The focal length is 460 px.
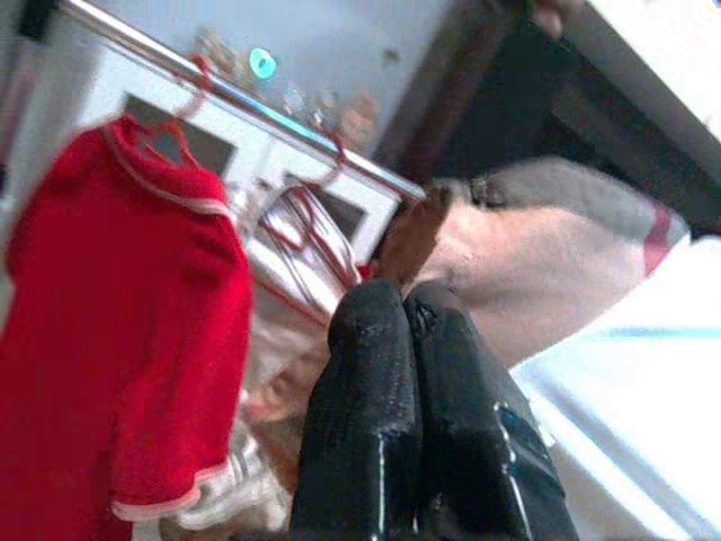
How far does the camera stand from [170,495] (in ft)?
1.139

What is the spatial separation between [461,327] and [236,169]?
3.179 feet

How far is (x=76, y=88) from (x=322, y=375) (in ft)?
3.337

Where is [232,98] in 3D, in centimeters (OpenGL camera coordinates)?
(-13.3, 16.9, -45.0)

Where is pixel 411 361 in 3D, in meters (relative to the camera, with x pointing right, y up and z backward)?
(0.007, -0.013, -0.067)

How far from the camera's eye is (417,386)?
64 mm

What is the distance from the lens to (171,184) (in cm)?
41.2

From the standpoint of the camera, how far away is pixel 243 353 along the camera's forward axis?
0.397 m

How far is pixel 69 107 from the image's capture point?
86.4 centimetres

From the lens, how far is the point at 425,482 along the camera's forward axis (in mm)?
61

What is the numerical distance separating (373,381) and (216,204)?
0.373 metres

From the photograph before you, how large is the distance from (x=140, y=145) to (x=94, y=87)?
20.00 inches

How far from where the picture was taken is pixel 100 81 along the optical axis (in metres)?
0.831

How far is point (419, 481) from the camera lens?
6.1 cm

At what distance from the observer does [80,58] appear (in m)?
0.849

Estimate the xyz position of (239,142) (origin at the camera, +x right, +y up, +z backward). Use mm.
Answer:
(-265, 265, -950)
